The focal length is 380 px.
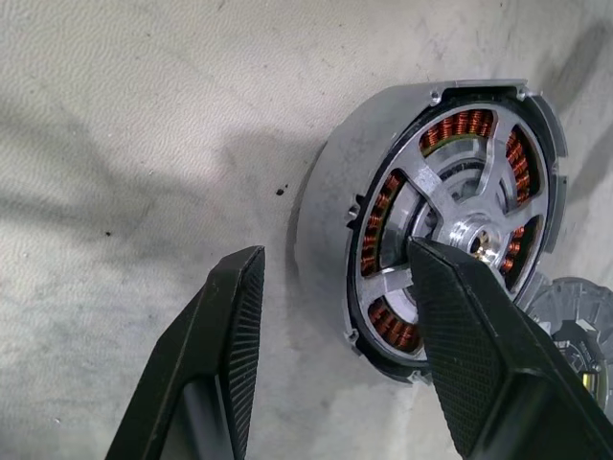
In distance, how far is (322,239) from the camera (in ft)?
0.36

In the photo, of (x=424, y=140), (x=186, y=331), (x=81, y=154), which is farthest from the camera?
(x=424, y=140)

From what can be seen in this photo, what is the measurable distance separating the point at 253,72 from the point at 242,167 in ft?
0.09

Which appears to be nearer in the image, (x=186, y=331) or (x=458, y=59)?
(x=186, y=331)

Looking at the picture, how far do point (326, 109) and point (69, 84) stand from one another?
70 mm

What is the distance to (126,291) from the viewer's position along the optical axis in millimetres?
104

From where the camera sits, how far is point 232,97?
0.10m

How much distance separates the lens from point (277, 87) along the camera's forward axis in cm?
11.0

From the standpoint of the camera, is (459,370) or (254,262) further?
(254,262)

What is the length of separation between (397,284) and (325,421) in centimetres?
7.2

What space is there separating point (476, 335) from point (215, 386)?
46 millimetres

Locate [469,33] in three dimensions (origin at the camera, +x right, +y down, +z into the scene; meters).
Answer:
(0.064, -0.075, 0.142)

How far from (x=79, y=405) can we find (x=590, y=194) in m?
0.28

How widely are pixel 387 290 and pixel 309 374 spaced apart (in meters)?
0.05

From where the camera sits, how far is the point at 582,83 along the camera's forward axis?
19.4cm

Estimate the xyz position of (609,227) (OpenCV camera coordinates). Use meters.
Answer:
(0.211, -0.001, 0.256)

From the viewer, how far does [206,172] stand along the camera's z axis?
0.11 metres

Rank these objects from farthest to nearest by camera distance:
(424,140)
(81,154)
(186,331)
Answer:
(424,140), (81,154), (186,331)

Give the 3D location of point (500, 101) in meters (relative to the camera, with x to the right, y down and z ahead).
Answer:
(0.063, -0.041, 0.119)

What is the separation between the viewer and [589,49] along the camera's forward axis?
190 mm

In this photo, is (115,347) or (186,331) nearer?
(186,331)

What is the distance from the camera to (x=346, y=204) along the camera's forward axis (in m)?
0.10

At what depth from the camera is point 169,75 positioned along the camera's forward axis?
3.76 inches
